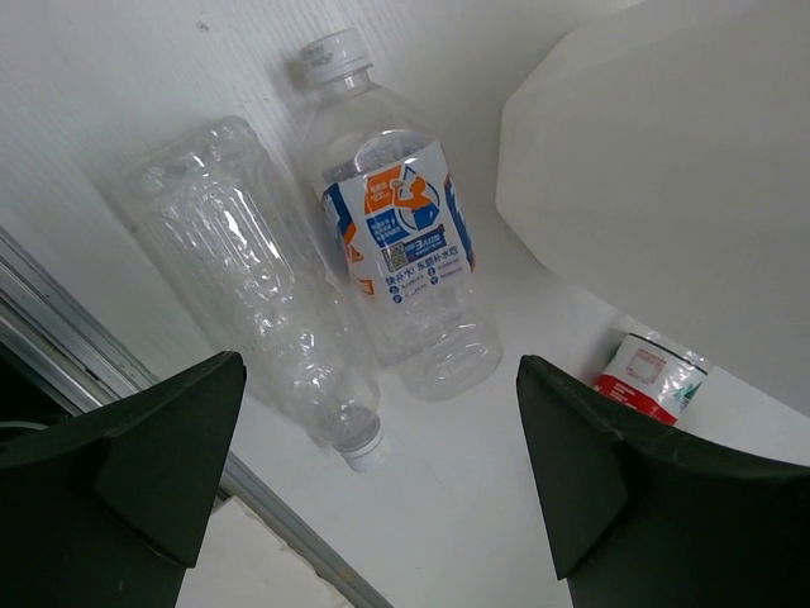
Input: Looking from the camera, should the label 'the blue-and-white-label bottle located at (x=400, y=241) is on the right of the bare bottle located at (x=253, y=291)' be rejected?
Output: no
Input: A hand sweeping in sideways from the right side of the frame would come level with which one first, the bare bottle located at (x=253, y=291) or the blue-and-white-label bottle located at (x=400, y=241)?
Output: the blue-and-white-label bottle
